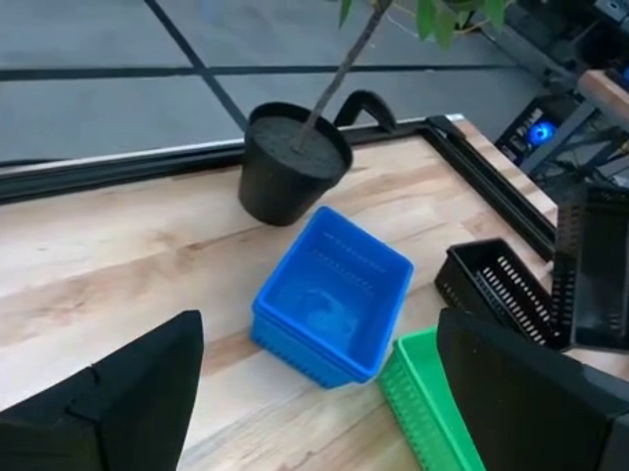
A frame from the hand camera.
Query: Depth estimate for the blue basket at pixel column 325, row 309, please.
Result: 17.9 inches.
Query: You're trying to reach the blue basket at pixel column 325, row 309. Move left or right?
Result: Right.
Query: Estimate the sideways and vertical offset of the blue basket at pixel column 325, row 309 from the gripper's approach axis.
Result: Right: 1.4 inches and down: 6.1 inches.
